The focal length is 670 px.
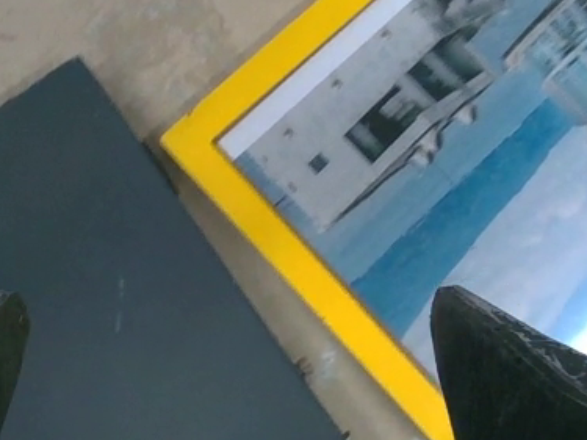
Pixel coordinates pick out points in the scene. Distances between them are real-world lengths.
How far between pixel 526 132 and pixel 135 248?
9.06 inches

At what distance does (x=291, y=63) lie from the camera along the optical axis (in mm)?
382

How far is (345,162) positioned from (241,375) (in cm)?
13.3

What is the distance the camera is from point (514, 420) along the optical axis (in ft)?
0.343

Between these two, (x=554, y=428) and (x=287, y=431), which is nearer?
(x=554, y=428)

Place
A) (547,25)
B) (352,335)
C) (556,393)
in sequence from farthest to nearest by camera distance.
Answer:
(547,25) → (352,335) → (556,393)

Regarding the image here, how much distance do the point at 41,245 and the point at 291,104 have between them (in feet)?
0.515

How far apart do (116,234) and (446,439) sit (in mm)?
209

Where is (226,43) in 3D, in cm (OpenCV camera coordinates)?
(-4.0, -10.5, 39.2)

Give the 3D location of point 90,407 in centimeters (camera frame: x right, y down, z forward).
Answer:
(-10.0, 9.2, 33.0)

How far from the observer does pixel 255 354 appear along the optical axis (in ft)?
1.103

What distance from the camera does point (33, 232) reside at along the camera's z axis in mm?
334

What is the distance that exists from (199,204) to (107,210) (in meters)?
0.061

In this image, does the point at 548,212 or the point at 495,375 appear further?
the point at 548,212

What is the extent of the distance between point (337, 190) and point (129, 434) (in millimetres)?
171

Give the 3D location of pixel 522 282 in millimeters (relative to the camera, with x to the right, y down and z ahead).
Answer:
(128, 35, 387)

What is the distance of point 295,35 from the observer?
1.258 ft

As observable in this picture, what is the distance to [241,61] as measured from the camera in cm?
39.3

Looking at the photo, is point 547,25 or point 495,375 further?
point 547,25

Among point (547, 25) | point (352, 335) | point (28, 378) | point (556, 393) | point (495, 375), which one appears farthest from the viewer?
point (547, 25)

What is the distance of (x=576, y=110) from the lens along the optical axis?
394 mm

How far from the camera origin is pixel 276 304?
38.2 cm

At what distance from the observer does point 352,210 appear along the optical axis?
387 millimetres
